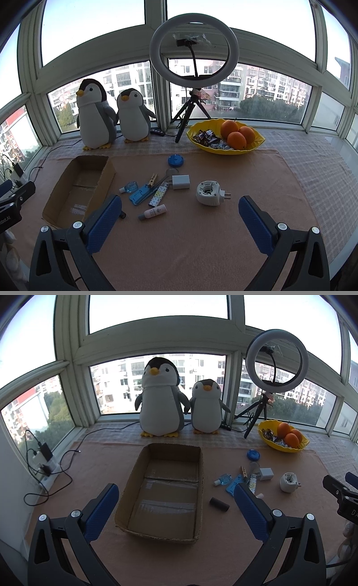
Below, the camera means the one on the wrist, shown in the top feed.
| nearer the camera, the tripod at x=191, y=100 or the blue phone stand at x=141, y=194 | the blue phone stand |
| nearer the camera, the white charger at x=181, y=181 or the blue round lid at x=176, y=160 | the white charger |
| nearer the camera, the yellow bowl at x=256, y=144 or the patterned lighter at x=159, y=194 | the patterned lighter |
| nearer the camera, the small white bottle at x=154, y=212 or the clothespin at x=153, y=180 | the small white bottle |
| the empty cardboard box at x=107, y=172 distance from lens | 360 millimetres |
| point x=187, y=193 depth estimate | 354 millimetres |
